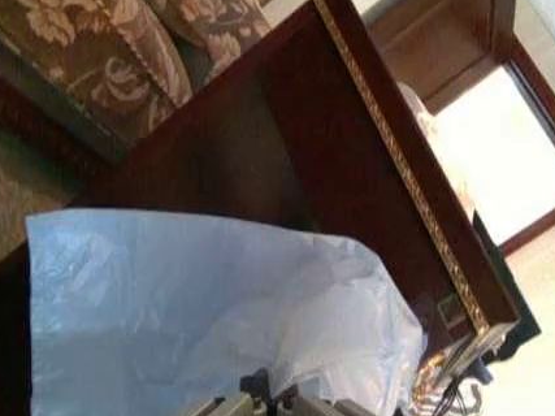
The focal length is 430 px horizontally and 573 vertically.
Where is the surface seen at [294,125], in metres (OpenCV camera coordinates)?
(0.024, -0.094, 0.659)

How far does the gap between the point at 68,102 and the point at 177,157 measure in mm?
387

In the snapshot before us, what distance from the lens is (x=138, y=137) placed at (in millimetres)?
1095

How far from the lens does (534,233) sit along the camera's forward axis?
2496mm

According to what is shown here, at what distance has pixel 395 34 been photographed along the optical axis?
256.9 cm

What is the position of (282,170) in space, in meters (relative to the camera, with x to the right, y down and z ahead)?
(0.006, -0.041, 0.645)

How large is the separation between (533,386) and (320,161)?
7.306ft

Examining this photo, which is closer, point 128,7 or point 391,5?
point 128,7

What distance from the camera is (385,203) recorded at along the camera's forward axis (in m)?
0.591

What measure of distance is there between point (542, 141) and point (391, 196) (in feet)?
8.242

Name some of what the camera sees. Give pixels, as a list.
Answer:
- bag [215, 321]

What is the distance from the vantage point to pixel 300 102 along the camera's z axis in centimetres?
66.7

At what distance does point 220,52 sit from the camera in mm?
1320

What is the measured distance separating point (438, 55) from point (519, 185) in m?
0.759

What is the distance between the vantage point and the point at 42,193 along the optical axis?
112.6 centimetres

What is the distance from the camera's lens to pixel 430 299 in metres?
0.542

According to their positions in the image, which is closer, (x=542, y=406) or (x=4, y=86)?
(x=4, y=86)

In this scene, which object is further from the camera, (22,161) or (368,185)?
(22,161)
